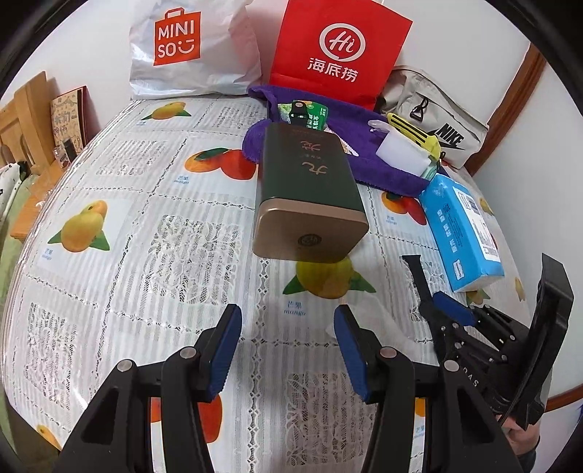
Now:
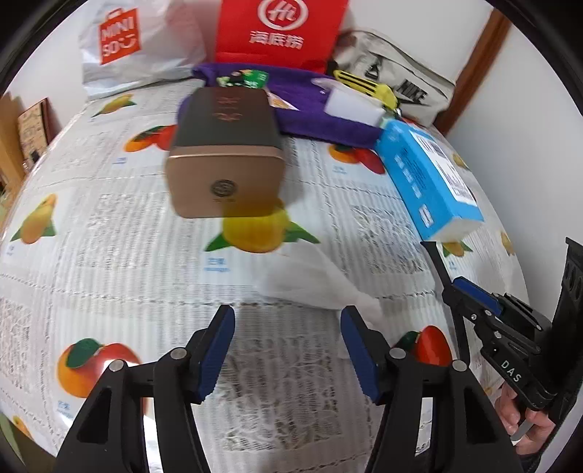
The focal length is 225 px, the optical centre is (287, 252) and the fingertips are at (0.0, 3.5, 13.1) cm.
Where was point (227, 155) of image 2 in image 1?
[323, 216]
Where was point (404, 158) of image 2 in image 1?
[446, 213]
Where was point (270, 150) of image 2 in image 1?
[359, 215]
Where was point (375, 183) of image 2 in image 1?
[418, 234]
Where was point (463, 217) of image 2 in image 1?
[489, 274]
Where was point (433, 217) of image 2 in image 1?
[464, 272]
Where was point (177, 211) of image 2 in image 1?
[255, 251]
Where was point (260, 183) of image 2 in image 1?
[343, 240]
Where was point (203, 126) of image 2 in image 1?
[294, 175]
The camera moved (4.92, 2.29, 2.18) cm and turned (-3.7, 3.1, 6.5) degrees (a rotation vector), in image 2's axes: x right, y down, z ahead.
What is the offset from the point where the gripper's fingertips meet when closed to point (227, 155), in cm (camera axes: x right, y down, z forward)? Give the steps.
In image 1: (323, 216)
Lens distortion: too large to triangulate
Estimated depth ≈ 12.3 cm
Right of the camera ≈ -3.7 cm
Down from the camera ≈ -5.9 cm
Offset = (right, down, depth) − fingertips = (-3.7, -5.9, 12.3) − (0.0, 3.5, 13.1) = (-3.7, -9.4, -0.8) cm
Between the fingers? no
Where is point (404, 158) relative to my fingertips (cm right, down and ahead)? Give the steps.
In image 1: (446, 213)
Lens distortion: too large to triangulate
Estimated depth ≈ 22.3 cm
Right of the camera ≈ 13.8 cm
Down from the camera ≈ -11.2 cm
Offset = (right, down, depth) − fingertips = (13.8, -11.2, 22.3) − (0.0, 3.5, 13.1) = (13.8, -14.7, 9.2) cm
Between the fingers? no
